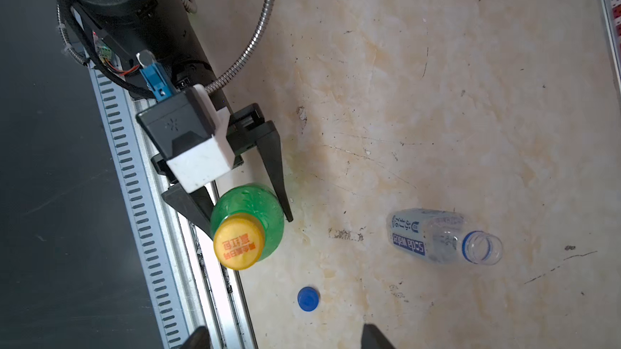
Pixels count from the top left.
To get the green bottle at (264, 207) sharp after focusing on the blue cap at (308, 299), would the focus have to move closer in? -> Yes
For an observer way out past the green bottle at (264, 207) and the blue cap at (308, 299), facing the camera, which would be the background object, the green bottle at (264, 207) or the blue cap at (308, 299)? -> The green bottle
